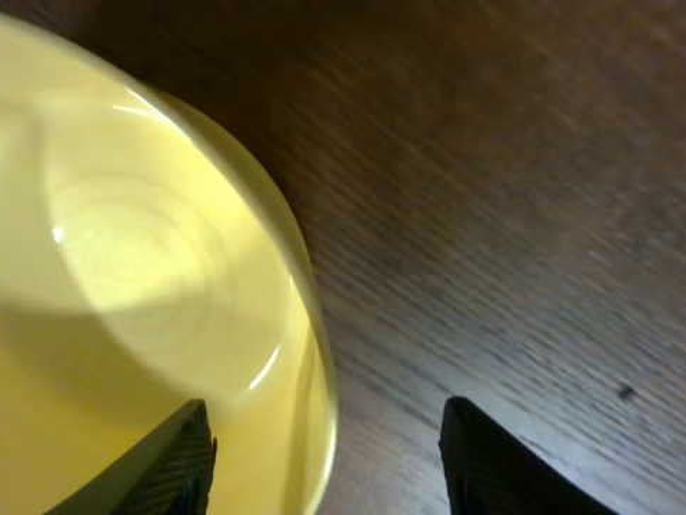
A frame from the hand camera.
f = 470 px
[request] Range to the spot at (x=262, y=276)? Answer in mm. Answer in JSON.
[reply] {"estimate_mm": 118}
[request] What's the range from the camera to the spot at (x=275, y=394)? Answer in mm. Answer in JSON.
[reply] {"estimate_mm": 128}
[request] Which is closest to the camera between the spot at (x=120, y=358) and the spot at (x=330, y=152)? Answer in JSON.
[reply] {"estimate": "spot at (x=330, y=152)"}
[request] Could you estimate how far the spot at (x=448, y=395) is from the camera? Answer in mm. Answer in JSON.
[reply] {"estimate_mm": 128}
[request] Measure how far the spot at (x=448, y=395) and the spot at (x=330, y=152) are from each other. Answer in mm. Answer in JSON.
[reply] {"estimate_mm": 73}
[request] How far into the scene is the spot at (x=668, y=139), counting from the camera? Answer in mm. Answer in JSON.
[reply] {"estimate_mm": 99}
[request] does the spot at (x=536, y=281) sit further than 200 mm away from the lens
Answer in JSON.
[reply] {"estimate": false}
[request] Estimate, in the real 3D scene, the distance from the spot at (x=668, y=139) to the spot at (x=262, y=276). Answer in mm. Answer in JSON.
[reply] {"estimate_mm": 96}
